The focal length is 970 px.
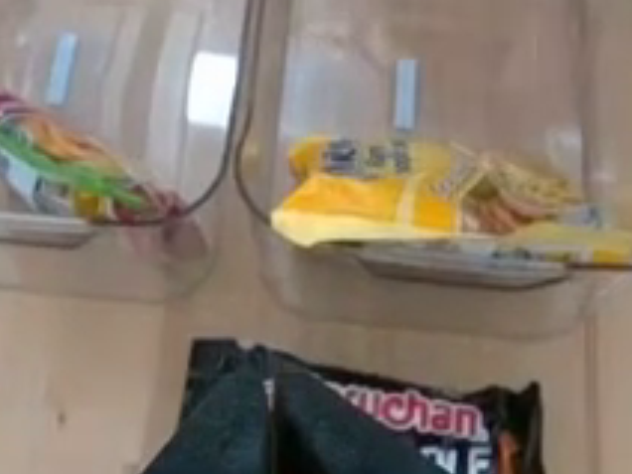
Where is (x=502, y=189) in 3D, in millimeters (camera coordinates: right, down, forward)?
(70, -18, 384)

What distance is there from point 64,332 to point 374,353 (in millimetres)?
140

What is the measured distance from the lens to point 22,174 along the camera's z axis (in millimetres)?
323

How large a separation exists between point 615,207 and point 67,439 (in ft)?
0.902

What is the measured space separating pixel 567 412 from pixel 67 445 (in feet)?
0.712

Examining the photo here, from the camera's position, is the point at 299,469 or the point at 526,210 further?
the point at 526,210

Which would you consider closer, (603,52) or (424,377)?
(424,377)

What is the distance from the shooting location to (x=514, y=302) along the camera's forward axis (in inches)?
17.54

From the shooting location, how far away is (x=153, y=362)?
42.8cm

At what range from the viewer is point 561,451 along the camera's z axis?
42.4 centimetres

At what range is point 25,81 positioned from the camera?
0.484 metres

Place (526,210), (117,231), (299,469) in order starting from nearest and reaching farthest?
(299,469) → (117,231) → (526,210)

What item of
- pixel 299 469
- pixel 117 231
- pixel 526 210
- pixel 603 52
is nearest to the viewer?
pixel 299 469

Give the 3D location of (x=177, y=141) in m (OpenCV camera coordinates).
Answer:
(-0.070, -0.047, 0.474)

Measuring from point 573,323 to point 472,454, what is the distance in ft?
0.301

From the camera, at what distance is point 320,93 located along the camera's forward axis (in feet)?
1.610

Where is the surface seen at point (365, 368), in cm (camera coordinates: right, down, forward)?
(2.0, 5.8, 43.4)

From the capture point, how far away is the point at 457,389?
0.432 meters

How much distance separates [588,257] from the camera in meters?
0.348

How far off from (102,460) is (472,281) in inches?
6.94

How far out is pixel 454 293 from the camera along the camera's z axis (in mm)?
442

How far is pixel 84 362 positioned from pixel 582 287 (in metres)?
0.225

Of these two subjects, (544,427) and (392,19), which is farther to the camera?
(392,19)
